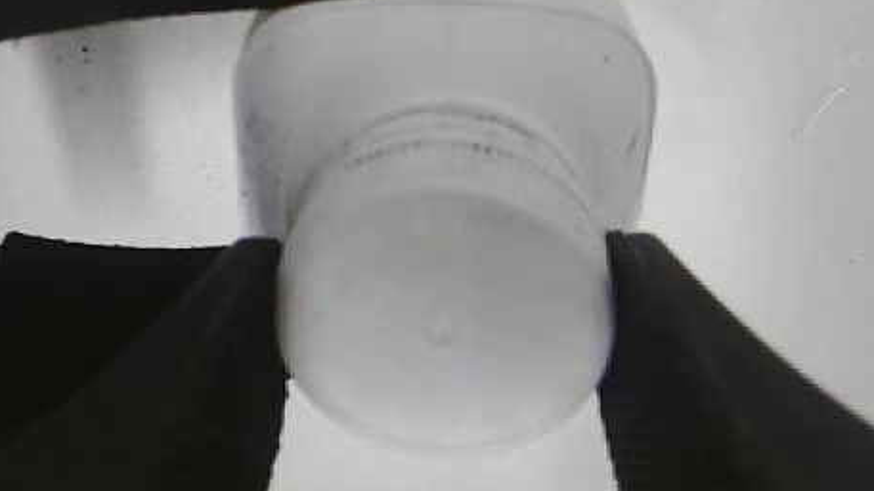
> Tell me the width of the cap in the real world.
about 1.4 inches
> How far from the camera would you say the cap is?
about 4.0 inches
